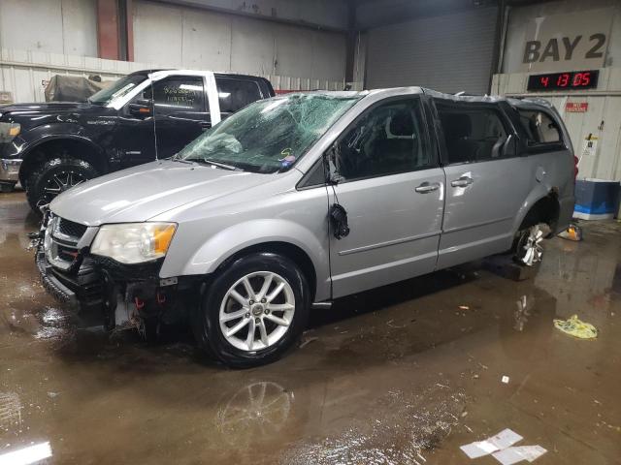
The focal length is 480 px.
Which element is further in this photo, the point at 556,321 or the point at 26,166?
the point at 26,166

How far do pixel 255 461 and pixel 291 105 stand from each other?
7.99 feet

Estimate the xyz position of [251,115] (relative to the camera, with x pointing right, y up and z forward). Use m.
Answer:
(-0.45, 0.90, 3.73)

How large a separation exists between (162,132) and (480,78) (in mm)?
8086

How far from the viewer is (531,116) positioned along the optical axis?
14.6 ft

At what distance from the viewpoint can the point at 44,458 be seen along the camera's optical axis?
2029 mm

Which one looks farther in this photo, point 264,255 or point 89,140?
point 89,140

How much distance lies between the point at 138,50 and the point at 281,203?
9.39 m

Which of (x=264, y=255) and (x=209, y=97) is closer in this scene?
(x=264, y=255)

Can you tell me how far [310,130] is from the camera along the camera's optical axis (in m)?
3.09

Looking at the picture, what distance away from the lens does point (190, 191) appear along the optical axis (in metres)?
2.68

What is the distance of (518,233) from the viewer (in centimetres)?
447

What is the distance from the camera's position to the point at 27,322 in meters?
3.32

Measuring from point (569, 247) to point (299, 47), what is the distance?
31.5ft

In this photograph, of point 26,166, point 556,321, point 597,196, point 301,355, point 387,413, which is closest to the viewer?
point 387,413

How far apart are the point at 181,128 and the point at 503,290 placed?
4142 millimetres

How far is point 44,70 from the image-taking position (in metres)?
9.36

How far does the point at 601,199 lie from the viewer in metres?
7.84

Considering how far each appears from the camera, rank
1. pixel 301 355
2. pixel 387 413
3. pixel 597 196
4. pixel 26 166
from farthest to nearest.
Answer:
pixel 597 196 → pixel 26 166 → pixel 301 355 → pixel 387 413

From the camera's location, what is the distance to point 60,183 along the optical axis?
5.61 m

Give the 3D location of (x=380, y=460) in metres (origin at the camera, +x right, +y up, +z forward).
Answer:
(0.30, -0.99, 2.09)

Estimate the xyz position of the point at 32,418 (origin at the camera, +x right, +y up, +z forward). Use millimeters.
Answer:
(-1311, -881, 2279)

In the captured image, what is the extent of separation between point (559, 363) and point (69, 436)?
9.02 ft
